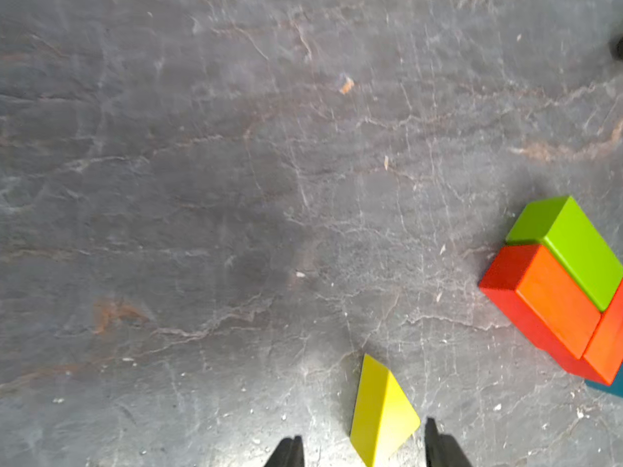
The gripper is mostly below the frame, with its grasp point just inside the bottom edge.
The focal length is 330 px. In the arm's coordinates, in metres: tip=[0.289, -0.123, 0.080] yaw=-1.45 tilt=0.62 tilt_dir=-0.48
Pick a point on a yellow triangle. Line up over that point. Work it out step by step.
Yellow triangle: pixel (383, 415)
Where the gripper would land: (308, 389)
Error right in the picture ≈ 0.028 m
Error up in the picture ≈ -0.007 m
Picture right, in the arm's axes = (cos(yaw), sin(yaw)) = (cos(-1.45), sin(-1.45)) = (0.121, -0.993)
Picture up, in the arm's axes = (-sin(yaw), cos(yaw)) = (0.993, 0.121)
Move = error right × picture right + error up × picture up = 0.028 × (0.121, -0.993) + (-0.007) × (0.993, 0.121) = (-0.004, -0.029) m
New position = tip + move = (0.289, -0.123) + (-0.004, -0.029) = (0.285, -0.152) m
Distance to move = √((-0.004)² + (-0.029)²) = 0.029 m
Lined up before moving (within 0.02 m)? 0.029 ≥ 0.02, so no
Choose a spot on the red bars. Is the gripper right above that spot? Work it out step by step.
Red bars: pixel (552, 313)
Where the gripper would land: (308, 389)
Error right in the picture ≈ 0.123 m
Error up in the picture ≈ 0.031 m
Picture right, in the arm's axes = (cos(yaw), sin(yaw)) = (cos(-1.45), sin(-1.45)) = (0.121, -0.993)
Picture up, in the arm's axes = (-sin(yaw), cos(yaw)) = (0.993, 0.121)
Move = error right × picture right + error up × picture up = 0.123 × (0.121, -0.993) + 0.031 × (0.993, 0.121) = (0.046, -0.118) m
New position = tip + move = (0.289, -0.123) + (0.046, -0.118) = (0.335, -0.241) m
Distance to move = √(0.046² + (-0.118)²) = 0.127 m
Lined up (within 0.02 m)? 0.127 ≥ 0.02, so no
